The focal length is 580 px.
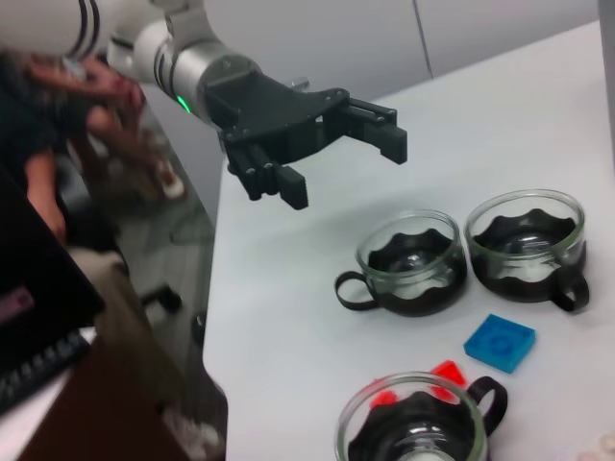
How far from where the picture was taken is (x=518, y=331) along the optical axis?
14.52 inches

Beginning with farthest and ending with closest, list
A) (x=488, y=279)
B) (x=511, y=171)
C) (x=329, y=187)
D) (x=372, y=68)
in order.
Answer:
(x=372, y=68), (x=329, y=187), (x=511, y=171), (x=488, y=279)

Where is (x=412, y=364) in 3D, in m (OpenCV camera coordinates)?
(0.065, 0.087, 0.385)

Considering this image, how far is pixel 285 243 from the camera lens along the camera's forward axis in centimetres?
56.1

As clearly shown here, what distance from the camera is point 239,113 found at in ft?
1.292

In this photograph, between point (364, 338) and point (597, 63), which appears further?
point (597, 63)

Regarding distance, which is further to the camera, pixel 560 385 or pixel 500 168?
pixel 500 168

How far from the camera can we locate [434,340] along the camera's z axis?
0.396 m

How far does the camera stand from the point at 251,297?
0.509m

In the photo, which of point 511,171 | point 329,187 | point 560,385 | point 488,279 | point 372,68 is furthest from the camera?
point 372,68

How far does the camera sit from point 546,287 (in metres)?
0.379

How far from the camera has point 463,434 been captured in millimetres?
310

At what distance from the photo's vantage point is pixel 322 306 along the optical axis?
465 millimetres

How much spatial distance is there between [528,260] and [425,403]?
119 mm

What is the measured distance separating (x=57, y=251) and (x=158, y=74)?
0.322 metres

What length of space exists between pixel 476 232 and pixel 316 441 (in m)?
0.181

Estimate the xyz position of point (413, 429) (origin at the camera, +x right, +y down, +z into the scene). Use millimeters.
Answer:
(55, 109, 324)

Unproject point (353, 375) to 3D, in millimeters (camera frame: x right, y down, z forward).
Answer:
(27, 97, 396)

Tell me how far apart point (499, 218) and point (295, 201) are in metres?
0.161

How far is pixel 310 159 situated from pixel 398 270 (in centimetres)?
28.0

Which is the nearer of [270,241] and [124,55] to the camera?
[124,55]

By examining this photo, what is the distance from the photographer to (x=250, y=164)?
1.211 ft

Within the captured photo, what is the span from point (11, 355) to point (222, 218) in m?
0.290
